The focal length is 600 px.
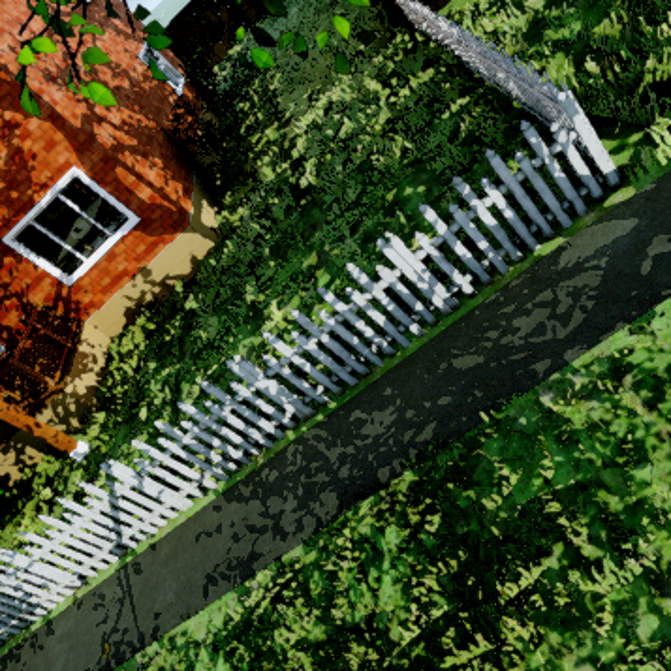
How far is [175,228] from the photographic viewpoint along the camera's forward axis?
1098 centimetres

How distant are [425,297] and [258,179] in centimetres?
663

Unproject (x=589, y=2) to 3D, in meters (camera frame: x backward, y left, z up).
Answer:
(-7.64, -3.33, 4.39)

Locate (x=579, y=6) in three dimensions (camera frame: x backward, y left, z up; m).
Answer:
(-7.62, -3.20, 4.33)

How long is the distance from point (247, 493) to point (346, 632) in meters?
2.31

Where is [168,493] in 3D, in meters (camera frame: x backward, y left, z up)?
(-7.25, 1.98, -1.84)

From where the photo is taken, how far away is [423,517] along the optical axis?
5121 millimetres

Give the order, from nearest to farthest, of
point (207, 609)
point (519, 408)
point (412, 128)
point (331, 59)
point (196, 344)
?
point (519, 408), point (207, 609), point (412, 128), point (196, 344), point (331, 59)

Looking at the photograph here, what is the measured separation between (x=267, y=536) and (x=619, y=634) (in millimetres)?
3442

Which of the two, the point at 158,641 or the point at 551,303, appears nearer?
the point at 551,303

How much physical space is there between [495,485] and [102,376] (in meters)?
8.62

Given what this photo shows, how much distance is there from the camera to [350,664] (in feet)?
15.9

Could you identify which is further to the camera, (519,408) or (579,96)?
(579,96)

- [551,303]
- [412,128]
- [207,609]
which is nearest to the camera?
[551,303]

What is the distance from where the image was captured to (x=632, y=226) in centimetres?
533

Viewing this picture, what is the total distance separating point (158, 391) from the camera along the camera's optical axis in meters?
9.64

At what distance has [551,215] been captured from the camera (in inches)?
225

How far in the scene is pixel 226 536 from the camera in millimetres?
6673

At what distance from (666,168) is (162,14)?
81.9 m

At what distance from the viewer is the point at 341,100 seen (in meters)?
11.3

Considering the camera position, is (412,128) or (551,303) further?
(412,128)

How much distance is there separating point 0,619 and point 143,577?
2546 mm

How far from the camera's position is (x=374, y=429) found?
6.05 metres
